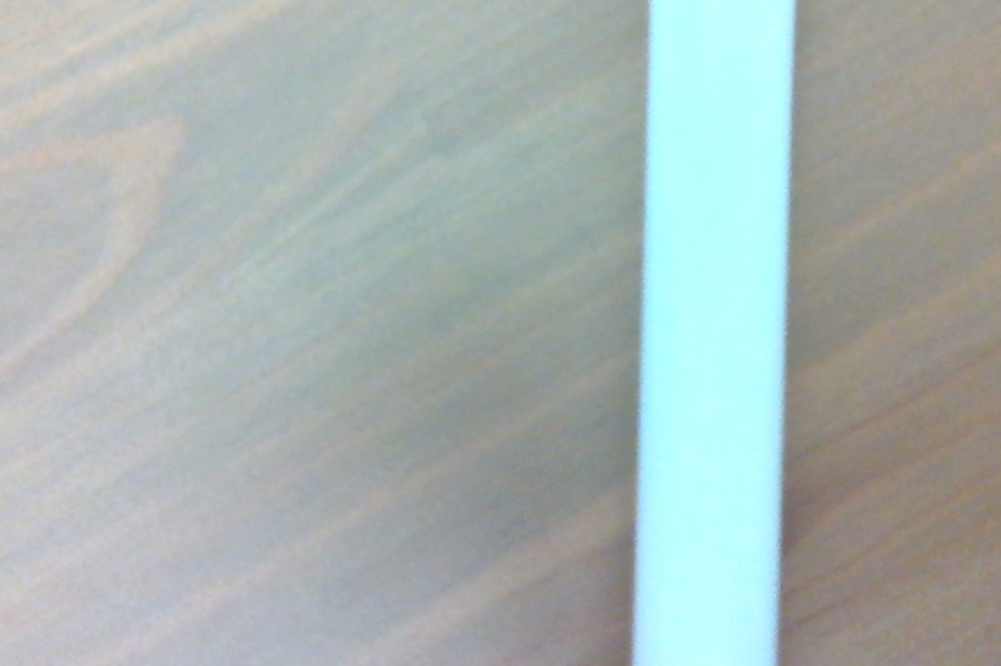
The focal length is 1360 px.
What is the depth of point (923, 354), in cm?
14.8
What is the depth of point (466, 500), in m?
0.15
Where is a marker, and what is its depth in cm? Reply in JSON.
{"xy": [714, 338], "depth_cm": 13.7}
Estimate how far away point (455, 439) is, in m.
0.15
